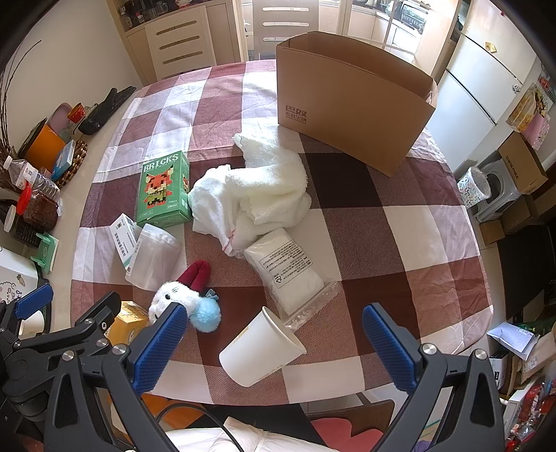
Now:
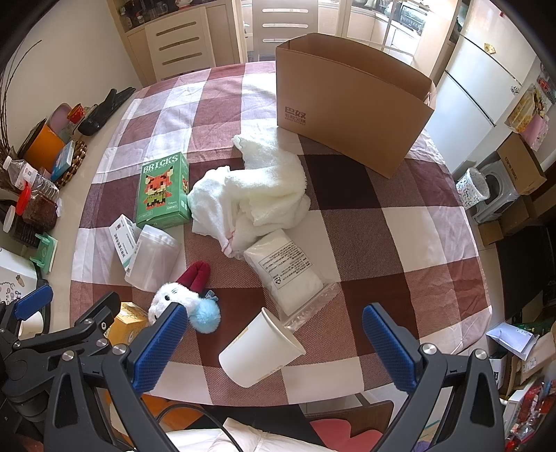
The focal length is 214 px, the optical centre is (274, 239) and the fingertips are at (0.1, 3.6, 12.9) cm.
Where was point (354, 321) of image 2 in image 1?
[355, 320]
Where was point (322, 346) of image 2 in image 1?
[323, 346]
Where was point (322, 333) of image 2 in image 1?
[323, 332]
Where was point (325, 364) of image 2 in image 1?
[325, 363]
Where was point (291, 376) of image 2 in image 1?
[292, 375]
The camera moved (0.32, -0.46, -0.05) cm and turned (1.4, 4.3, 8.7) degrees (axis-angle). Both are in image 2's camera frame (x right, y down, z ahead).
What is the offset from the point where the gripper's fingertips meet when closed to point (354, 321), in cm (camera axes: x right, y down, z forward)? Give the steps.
Same point in image 1: (355, 320)
Lens distortion: too large to triangulate
Depth: about 20.5 cm
Right of the camera: about 8.6 cm
Down from the camera: about 8.7 cm
From the fingertips = (right, down, depth) - fingertips = (8.6, 8.7, 20.5) - (0.1, 3.6, 12.9) = (8.5, 5.1, 7.6) cm
Would closing now pinch that exact spot? no
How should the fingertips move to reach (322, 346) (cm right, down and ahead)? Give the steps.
Same point in image 1: (323, 346)
Lens distortion: too large to triangulate
Depth: about 19.9 cm
Right of the camera: about 5.0 cm
Down from the camera: about 11.1 cm
From the fingertips = (right, down, depth) - fingertips = (5.0, 11.1, 19.9) - (0.1, 3.6, 12.9) = (4.9, 7.5, 7.0) cm
Would closing now pinch that exact spot? no
